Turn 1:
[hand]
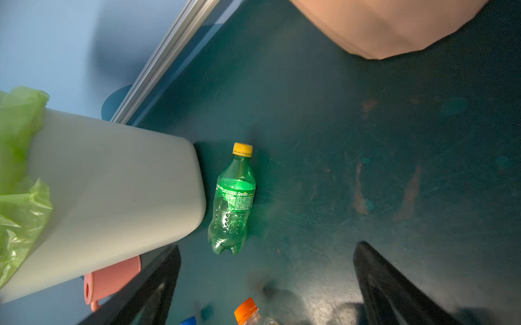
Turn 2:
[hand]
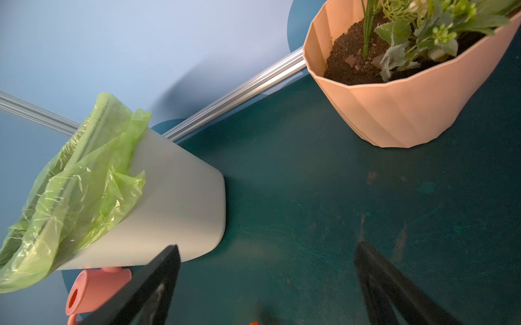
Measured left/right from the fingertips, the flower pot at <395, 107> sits 14 centimetres right.
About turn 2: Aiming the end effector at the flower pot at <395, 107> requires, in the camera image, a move up.
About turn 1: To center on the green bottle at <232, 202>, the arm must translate left.
